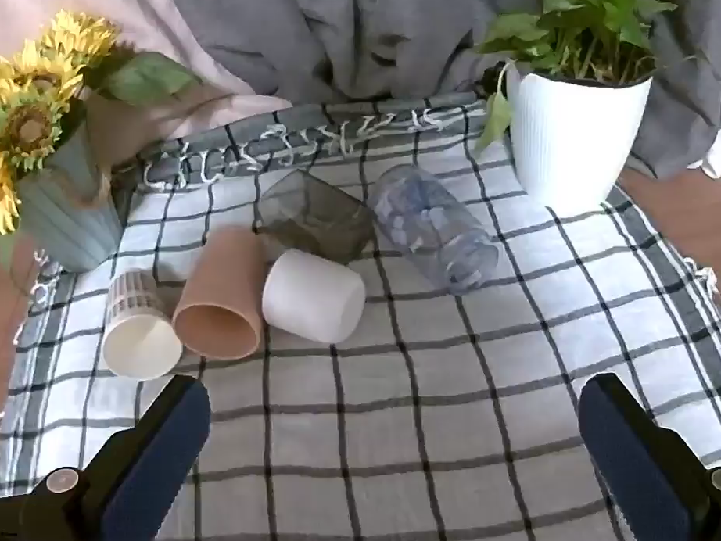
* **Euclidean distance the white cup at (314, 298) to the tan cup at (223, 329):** 10.1 cm
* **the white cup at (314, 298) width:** 8.0 cm
